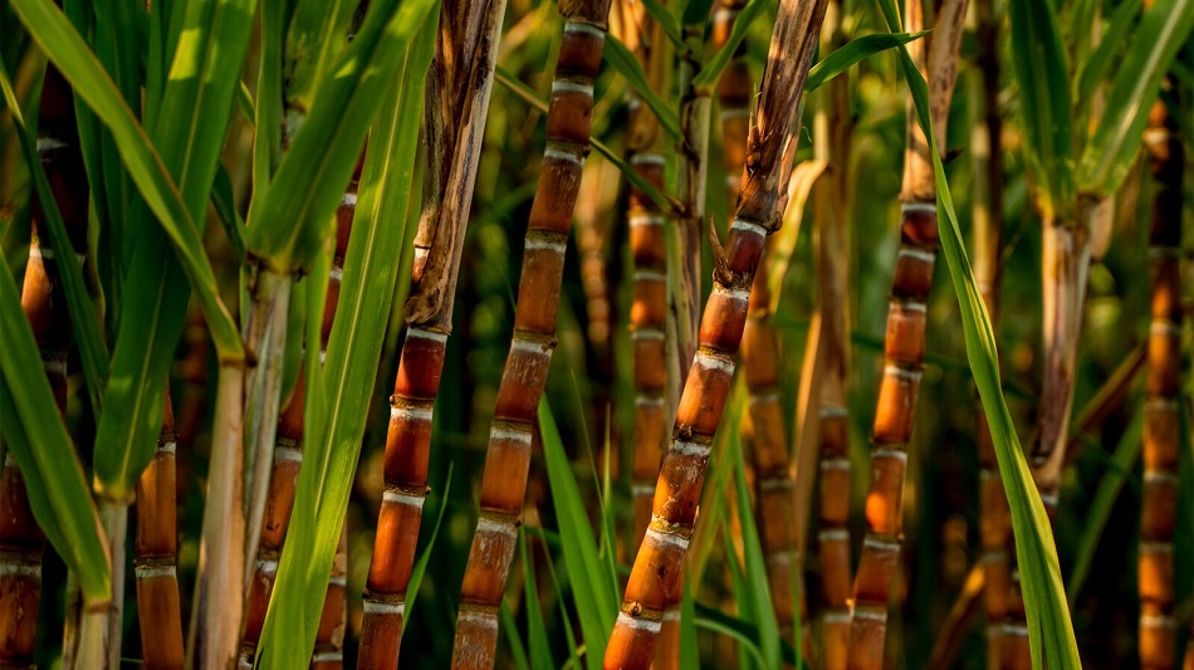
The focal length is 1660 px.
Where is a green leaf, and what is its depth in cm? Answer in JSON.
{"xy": [351, 352], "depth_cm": 112.3}
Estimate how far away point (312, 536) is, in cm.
110.3
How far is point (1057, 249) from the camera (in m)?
1.536
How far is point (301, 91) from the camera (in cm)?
110.8
